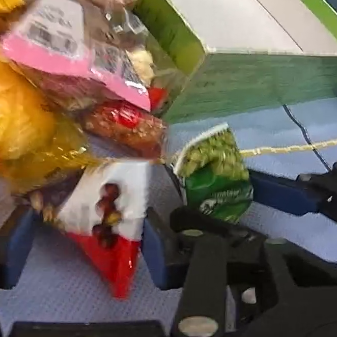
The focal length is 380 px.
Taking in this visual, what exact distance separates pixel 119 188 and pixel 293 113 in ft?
0.817

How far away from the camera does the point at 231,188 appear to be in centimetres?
19.1

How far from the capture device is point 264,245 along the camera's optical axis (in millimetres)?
101

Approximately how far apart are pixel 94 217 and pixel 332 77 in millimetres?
297

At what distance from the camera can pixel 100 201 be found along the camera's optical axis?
13.9 cm

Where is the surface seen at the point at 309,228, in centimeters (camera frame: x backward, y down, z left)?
(-25.3, 4.3, -10.1)

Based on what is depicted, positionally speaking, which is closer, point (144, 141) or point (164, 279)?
point (164, 279)

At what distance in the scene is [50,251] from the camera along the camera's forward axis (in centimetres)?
15.8

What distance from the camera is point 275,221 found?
0.790 ft

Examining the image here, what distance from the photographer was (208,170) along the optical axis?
18.6cm

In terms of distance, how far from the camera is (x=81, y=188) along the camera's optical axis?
140mm

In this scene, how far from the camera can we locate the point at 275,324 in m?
0.065

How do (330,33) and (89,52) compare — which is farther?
(330,33)

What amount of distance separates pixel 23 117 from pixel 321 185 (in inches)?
6.01

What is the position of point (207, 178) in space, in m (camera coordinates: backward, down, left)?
(-0.185, 0.005, -0.019)

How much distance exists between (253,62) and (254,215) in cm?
9.6

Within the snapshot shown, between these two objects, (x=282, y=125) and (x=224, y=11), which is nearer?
(x=282, y=125)
